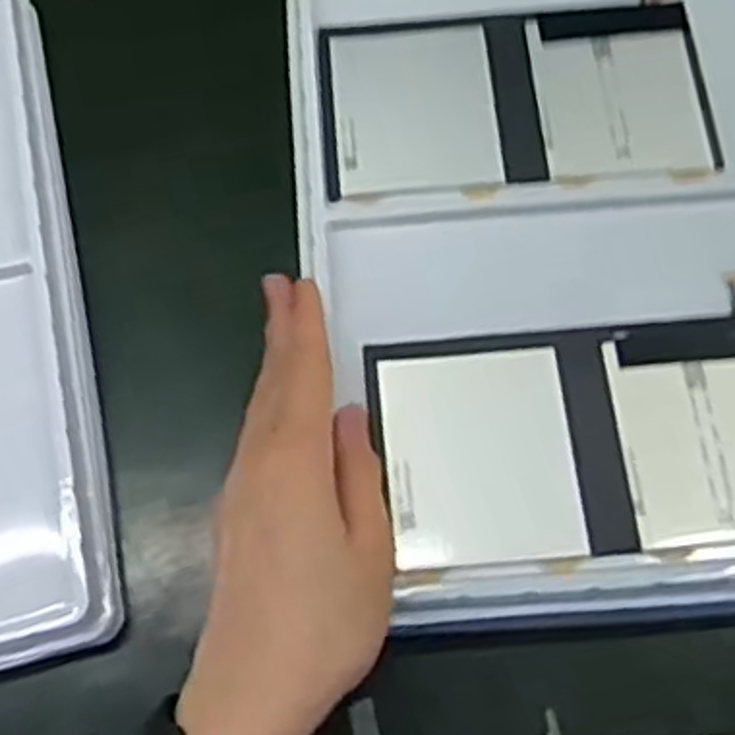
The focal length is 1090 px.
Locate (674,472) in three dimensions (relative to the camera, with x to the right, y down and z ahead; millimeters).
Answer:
(118, 39, 433)

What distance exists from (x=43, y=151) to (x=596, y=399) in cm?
28.0

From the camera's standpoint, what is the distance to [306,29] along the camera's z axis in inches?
19.39

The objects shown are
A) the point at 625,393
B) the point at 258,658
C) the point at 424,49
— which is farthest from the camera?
the point at 424,49

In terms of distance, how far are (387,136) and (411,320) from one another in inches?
3.41

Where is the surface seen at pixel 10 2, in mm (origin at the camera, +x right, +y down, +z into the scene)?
(-180, -183, 522)

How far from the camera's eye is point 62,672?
0.457 metres

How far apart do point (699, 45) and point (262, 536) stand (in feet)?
0.974

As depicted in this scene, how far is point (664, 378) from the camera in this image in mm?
444

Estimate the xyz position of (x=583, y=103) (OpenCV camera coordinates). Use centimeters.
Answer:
(9.8, -12.0, 48.3)

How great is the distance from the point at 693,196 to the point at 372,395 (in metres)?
0.164

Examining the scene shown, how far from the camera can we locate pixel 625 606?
414 millimetres

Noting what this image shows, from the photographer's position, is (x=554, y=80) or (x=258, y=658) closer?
(x=258, y=658)

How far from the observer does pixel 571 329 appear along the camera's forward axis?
454mm

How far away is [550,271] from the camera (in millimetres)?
459

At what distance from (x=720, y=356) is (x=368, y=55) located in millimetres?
203

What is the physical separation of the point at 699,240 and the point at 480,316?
98 millimetres

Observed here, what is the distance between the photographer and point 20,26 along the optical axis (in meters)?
0.522

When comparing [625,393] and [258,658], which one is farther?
[625,393]

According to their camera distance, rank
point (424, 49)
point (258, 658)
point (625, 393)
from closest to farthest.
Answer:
point (258, 658), point (625, 393), point (424, 49)

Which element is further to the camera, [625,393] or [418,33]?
[418,33]

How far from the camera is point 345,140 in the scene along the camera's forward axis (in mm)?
478

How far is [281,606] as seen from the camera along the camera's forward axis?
14.57 inches
